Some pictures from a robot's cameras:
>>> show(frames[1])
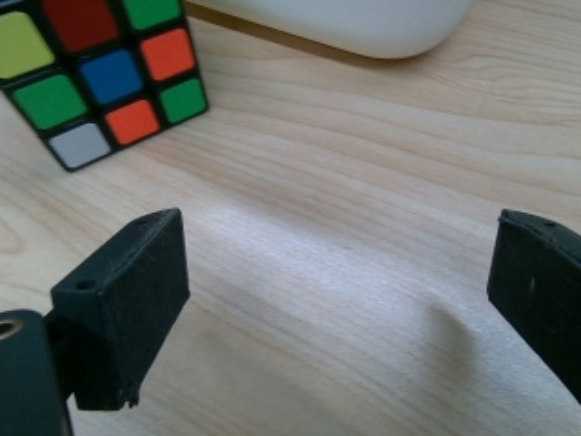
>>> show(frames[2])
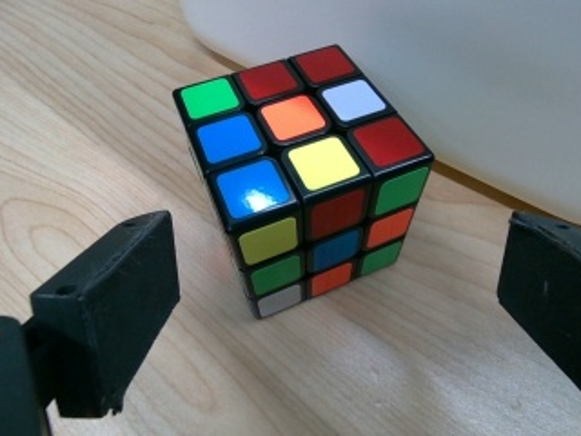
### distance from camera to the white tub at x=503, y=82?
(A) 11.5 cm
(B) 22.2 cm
A

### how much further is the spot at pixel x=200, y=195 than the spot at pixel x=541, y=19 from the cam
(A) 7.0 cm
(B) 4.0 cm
A

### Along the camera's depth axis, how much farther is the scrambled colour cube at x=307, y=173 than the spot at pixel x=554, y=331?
2.2 cm.

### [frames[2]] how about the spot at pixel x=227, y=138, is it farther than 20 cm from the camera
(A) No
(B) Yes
A

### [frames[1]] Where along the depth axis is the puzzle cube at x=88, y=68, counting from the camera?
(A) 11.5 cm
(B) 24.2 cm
A

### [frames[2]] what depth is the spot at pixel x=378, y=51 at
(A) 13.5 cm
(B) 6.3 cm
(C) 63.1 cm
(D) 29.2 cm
A

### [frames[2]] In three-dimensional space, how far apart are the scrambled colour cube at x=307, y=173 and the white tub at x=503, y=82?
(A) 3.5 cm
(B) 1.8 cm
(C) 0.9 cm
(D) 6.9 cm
D

